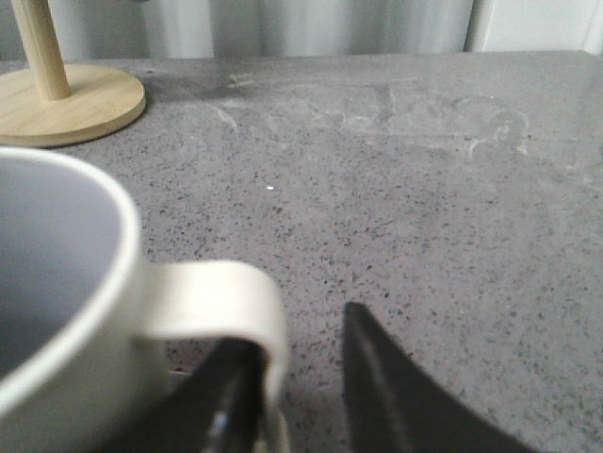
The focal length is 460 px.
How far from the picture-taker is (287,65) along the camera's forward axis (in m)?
0.46

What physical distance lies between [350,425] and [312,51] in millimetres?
477

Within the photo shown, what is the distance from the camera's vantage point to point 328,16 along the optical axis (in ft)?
1.60

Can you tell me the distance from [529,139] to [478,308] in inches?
7.25

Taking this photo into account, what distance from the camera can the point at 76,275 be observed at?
0.12m

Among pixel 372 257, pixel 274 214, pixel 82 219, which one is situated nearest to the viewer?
pixel 82 219

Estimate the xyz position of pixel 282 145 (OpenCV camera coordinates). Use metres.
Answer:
(-0.011, -0.048, 0.319)

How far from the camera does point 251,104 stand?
37.7cm

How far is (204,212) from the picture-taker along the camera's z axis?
0.828 feet

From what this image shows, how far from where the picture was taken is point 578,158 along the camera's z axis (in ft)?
1.01

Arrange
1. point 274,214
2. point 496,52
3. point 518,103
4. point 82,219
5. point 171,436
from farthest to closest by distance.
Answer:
point 496,52, point 518,103, point 274,214, point 82,219, point 171,436

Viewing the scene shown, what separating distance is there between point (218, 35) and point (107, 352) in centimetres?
46.7

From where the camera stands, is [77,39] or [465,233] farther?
[77,39]

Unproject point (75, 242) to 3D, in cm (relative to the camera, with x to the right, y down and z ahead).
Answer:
(-5.2, 0.6, 10.9)

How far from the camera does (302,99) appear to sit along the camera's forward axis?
38.6 cm

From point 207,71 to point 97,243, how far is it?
366 mm

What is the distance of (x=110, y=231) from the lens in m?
0.10

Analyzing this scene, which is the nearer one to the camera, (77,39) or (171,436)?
(171,436)

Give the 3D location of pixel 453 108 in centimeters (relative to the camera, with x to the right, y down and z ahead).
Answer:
(12.5, -8.7, 37.5)

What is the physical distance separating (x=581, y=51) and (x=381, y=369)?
1.804 feet

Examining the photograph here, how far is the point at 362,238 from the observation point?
236 mm

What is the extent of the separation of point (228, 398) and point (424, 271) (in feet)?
0.52
